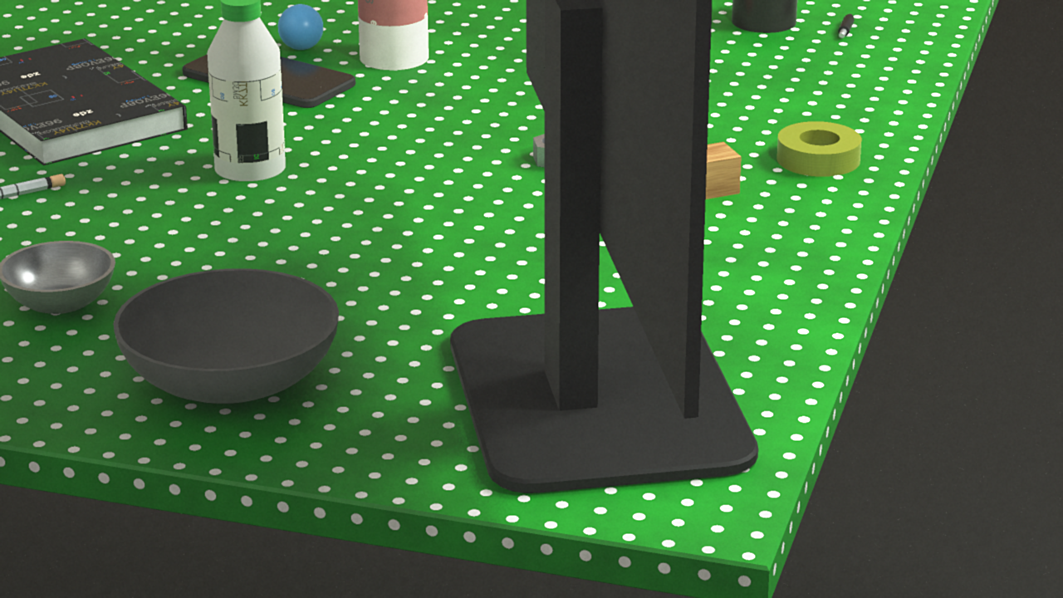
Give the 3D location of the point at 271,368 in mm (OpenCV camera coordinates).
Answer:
(-164, 44, 1552)

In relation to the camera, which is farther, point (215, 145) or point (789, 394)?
point (215, 145)

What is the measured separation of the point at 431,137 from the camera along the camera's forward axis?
6.529 feet

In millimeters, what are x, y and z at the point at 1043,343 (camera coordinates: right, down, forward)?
(767, 67, 3681)

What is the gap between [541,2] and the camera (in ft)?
5.495

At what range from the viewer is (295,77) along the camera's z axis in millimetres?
2085

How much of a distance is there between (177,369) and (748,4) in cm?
83.0

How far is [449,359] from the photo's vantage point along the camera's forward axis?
1.651 meters

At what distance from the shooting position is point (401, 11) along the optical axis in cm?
210.0

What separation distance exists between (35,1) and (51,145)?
0.381 metres

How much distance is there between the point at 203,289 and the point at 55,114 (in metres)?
0.376

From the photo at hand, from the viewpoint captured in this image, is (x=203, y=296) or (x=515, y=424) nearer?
(x=515, y=424)

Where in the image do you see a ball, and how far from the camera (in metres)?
(300,26), 2.141 metres

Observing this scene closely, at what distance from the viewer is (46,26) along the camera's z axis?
222.0 centimetres

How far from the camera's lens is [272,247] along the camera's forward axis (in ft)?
5.925

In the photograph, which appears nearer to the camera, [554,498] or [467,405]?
[554,498]

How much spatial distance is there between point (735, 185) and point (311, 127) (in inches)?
14.24

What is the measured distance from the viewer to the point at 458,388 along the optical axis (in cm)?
161.5
